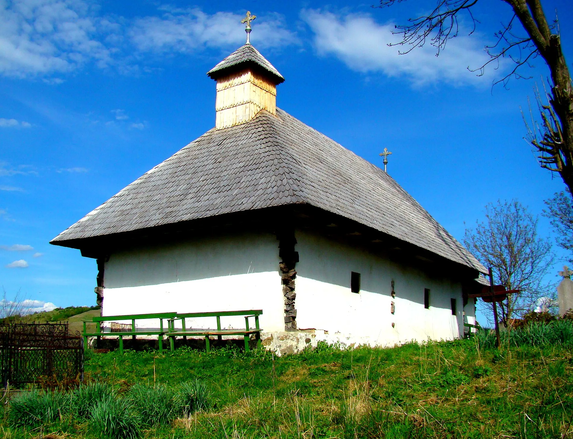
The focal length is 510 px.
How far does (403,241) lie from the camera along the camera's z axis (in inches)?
498

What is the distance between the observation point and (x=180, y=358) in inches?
374

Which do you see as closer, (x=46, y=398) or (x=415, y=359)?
(x=46, y=398)

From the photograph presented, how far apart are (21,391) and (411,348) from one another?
6.75 metres

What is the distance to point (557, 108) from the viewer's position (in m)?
8.46

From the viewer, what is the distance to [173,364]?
9.09 metres

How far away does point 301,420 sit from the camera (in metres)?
5.37

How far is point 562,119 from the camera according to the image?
8.45 m

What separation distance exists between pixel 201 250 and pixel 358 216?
3.57 meters

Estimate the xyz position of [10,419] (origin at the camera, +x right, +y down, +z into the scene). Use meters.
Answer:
(-3.04, 2.21, 5.67)

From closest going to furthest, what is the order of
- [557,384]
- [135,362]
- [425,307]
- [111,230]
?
1. [557,384]
2. [135,362]
3. [111,230]
4. [425,307]

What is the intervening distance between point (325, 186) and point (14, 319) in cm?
1027

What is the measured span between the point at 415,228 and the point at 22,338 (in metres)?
11.0

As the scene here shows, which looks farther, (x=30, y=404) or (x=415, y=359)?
(x=415, y=359)

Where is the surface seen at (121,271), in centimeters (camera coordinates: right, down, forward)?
(-414, 129, 1287)

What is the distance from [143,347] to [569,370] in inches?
341

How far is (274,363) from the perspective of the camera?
842cm

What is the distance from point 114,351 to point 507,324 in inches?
314

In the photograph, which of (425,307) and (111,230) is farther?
(425,307)

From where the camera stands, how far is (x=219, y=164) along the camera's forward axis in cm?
1281

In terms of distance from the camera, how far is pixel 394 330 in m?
13.2

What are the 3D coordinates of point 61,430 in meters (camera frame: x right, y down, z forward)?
(-2.37, 2.22, 5.41)

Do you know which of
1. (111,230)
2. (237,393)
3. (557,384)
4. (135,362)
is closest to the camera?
(557,384)
